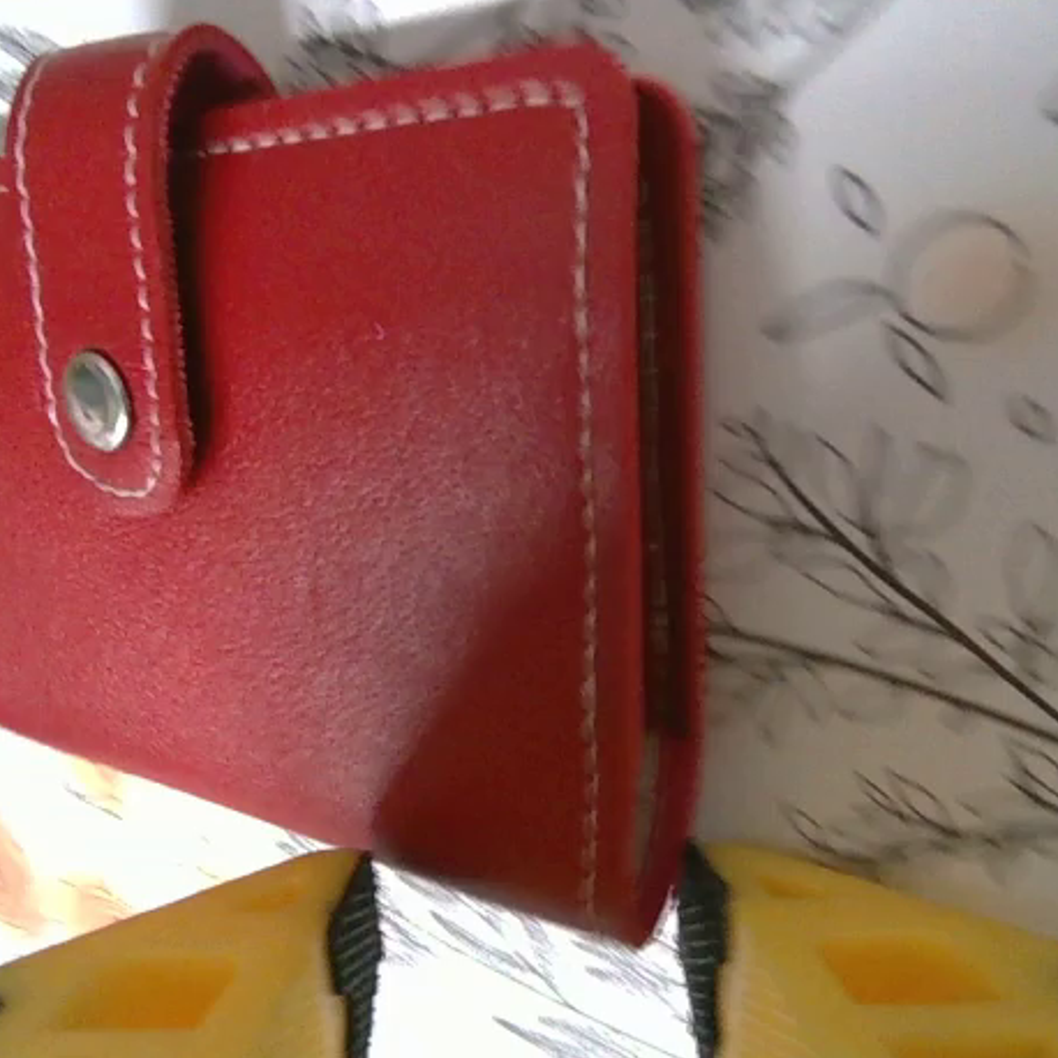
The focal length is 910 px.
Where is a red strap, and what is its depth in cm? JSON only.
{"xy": [102, 116], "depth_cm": 7.8}
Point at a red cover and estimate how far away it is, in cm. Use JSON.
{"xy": [368, 599], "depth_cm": 8.4}
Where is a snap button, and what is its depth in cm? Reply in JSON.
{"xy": [98, 403], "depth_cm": 8.7}
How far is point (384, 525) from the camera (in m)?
0.080
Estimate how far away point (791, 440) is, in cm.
7.6
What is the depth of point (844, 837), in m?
0.085
